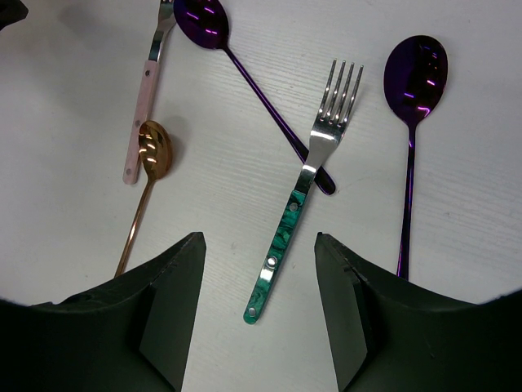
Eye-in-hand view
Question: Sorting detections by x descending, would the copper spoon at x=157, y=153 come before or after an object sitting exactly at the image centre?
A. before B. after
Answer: B.

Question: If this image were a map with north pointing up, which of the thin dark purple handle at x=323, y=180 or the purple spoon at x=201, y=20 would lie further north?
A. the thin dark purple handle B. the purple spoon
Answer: B.

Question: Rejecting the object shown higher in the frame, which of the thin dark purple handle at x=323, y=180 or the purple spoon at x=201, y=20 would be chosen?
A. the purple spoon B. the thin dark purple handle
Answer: B.

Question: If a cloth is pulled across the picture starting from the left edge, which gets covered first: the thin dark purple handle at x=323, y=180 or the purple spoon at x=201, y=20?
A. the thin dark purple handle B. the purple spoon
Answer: B.

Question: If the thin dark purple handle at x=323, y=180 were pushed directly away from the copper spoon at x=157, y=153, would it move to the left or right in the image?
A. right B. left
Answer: A.

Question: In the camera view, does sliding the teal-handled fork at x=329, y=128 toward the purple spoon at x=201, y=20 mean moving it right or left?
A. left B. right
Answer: A.

